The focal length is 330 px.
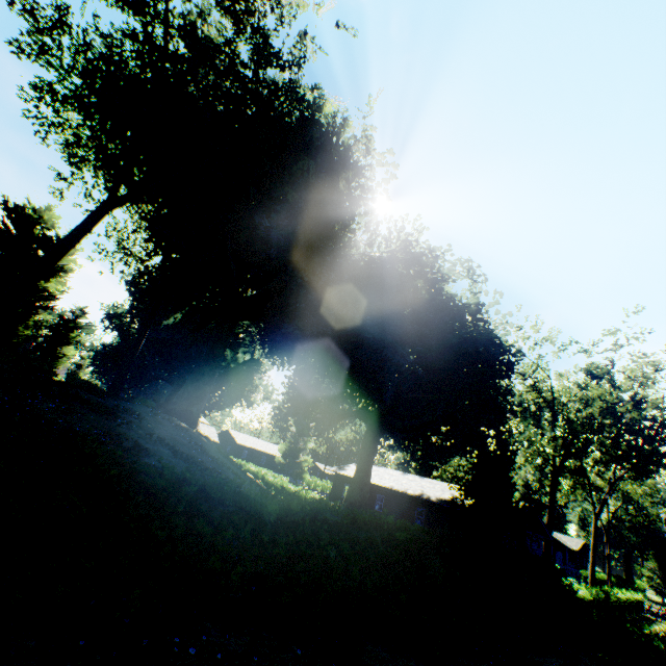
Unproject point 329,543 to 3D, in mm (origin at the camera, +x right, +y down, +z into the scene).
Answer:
(-79, 4543, 7180)

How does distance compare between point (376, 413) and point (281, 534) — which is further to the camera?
point (376, 413)

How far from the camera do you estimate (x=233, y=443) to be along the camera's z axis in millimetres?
70688

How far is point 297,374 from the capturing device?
35.5m

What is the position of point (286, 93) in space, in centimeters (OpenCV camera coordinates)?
(-205, -1061, 1473)

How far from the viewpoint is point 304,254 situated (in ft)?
72.0

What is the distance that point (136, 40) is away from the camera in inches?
555

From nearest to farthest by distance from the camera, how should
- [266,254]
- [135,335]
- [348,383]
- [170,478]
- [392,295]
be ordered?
[170,478]
[392,295]
[266,254]
[348,383]
[135,335]

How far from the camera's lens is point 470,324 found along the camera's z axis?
31.3 metres

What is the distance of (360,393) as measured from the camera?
99.5 feet

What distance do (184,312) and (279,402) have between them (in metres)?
14.9

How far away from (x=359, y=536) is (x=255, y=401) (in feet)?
184

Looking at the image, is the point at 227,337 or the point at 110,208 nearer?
the point at 110,208

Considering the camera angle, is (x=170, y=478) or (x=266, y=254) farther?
(x=266, y=254)

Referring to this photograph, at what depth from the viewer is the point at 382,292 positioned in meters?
25.8

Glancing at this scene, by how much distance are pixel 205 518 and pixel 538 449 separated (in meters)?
40.2

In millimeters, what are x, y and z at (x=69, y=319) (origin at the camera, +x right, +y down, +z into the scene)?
(-39832, -1964, 50281)

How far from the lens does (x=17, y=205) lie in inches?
1538

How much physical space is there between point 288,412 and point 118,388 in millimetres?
17933

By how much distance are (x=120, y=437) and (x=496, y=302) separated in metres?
32.5

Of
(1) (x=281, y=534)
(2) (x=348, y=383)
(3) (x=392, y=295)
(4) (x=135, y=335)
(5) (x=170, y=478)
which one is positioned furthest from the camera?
(4) (x=135, y=335)

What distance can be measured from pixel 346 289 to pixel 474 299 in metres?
11.2

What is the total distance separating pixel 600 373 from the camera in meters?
31.7
